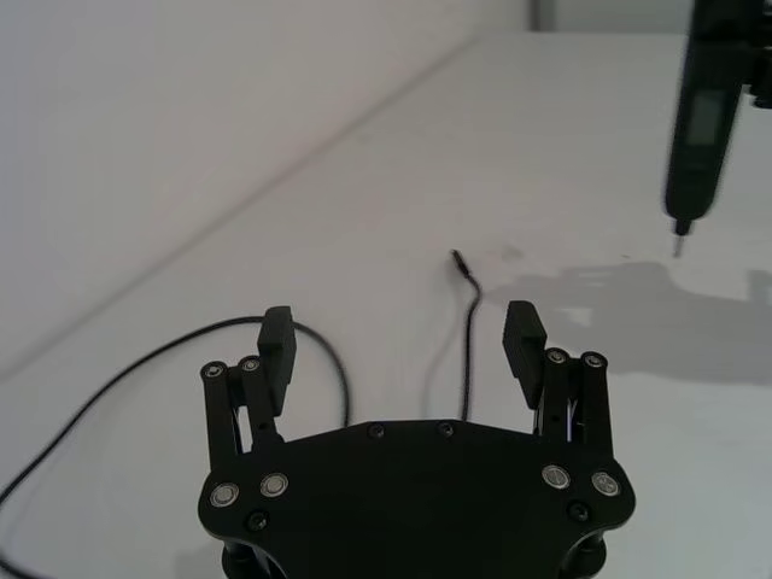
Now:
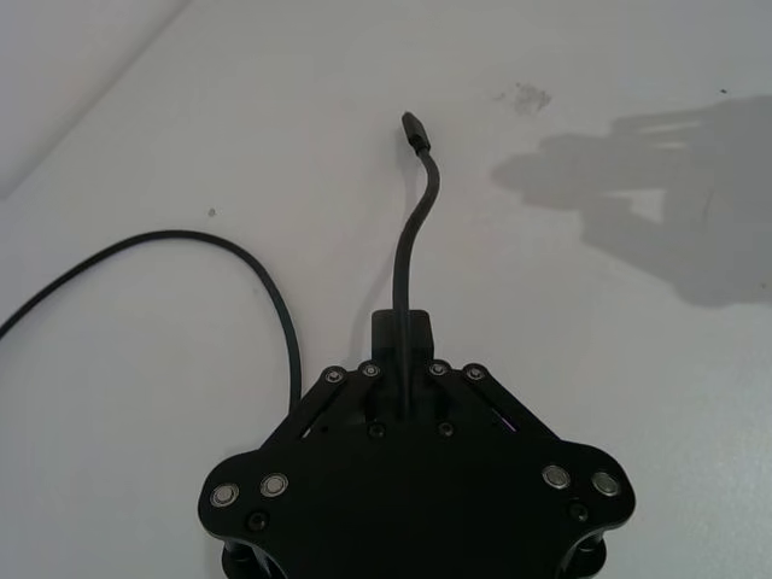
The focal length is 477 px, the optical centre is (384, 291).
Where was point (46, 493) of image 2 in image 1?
[175, 508]
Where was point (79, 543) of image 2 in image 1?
[197, 544]
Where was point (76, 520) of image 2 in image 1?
[196, 528]
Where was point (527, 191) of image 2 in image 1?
hidden
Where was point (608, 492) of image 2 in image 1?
on the gripper
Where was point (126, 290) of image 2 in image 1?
hidden
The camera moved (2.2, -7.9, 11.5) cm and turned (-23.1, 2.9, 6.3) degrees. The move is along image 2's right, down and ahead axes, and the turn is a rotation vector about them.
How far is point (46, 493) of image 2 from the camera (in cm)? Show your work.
Match in image 1: (175, 508)
Lens distortion: small
Corrected for the turn = (175, 508) rotated by (23.1, -2.9, -6.3) degrees = (181, 325)
Parallax in y = 325 - 493 = -168 px
Pixels from centre = 325 - 291 = 34 px
Depth = (focal length · move down - pixels from centre · move ahead) / parallax = (477 · (-7.9) - 34 · 11.5) / (-168) = (-3768.3 - 391) / (-168) = -4159.3 / (-168) = 24.8 cm
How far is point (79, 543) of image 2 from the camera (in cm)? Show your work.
Match in image 1: (197, 544)
Lens distortion: small
Corrected for the turn = (197, 544) rotated by (23.1, -2.9, -6.3) degrees = (209, 352)
Parallax in y = 352 - 543 = -191 px
Pixels from centre = 352 - 291 = 61 px
Depth = (focal length · move down - pixels from centre · move ahead) / parallax = (477 · (-7.9) - 61 · 11.5) / (-191) = (-3768.3 - 701.5) / (-191) = -4469.8 / (-191) = 23.4 cm
